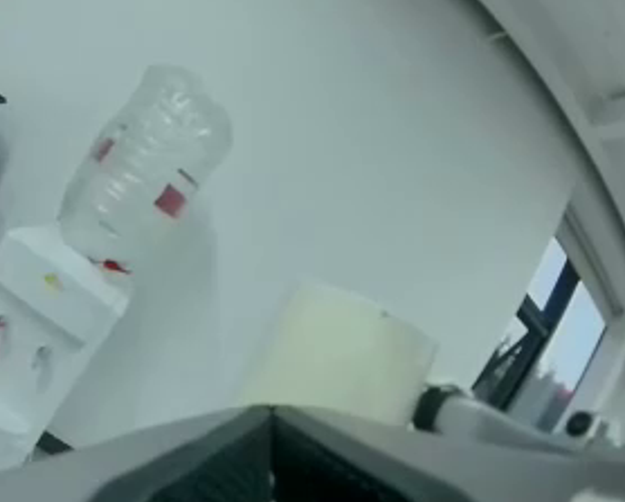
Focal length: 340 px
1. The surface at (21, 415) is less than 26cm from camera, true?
nope
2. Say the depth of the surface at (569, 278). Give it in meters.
roughly 2.397m
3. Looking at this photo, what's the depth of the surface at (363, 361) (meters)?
roughly 0.147m
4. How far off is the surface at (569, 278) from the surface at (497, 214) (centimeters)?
roughly 140.1cm
